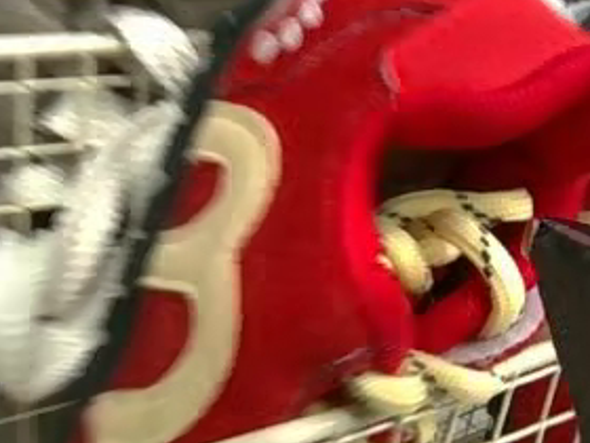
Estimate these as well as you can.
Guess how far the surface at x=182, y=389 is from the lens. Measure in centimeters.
Its depth is about 13.1 centimeters.
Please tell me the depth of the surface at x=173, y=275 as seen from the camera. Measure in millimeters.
The surface at x=173, y=275 sits about 133 millimeters away.
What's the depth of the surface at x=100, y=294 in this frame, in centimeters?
The camera is 13.8 centimeters from the surface at x=100, y=294.
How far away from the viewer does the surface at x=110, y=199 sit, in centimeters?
The camera is 14.3 centimeters from the surface at x=110, y=199.
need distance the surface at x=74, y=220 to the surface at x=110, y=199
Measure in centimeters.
approx 0.7 centimeters
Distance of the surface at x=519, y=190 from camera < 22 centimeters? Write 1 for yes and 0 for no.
1
